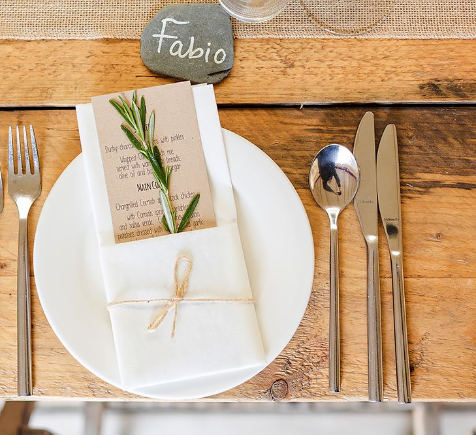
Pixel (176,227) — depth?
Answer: ~57 centimeters
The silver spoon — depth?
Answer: ~59 centimeters
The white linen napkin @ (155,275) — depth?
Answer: ~55 centimeters
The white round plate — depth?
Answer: ~57 centimeters
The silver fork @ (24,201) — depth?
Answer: ~59 centimeters
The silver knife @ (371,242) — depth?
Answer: ~59 centimeters
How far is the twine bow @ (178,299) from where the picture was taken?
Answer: ~54 centimeters
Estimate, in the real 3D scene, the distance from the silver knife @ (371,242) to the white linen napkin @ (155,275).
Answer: ~18 centimeters
